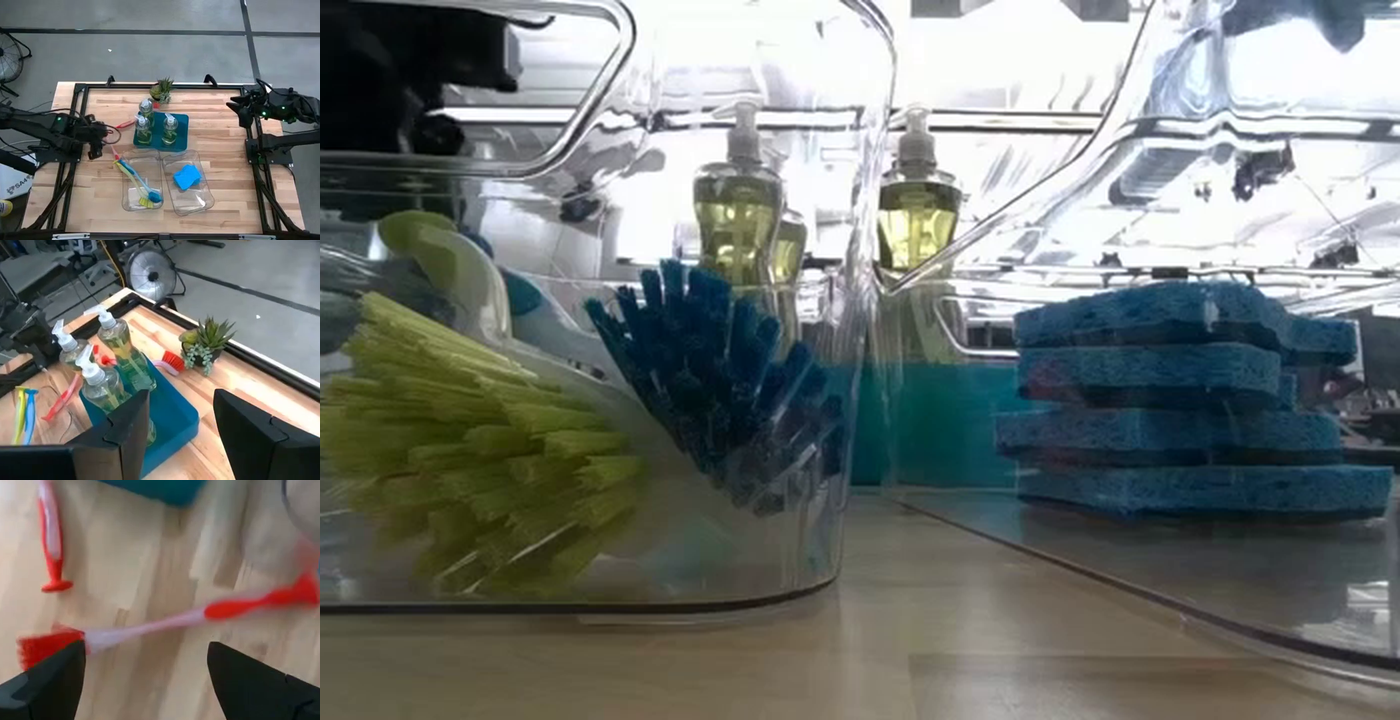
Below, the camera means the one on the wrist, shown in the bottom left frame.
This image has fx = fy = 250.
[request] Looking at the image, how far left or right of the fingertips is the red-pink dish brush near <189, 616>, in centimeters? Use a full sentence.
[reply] Compared with the fingertips, the red-pink dish brush near <189, 616> sits off to the side by 4.7 centimeters right.
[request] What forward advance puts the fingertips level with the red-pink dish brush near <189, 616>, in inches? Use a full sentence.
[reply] Along where the gripper points, the separation between its tips and the red-pink dish brush near <189, 616> is 4.9 inches.
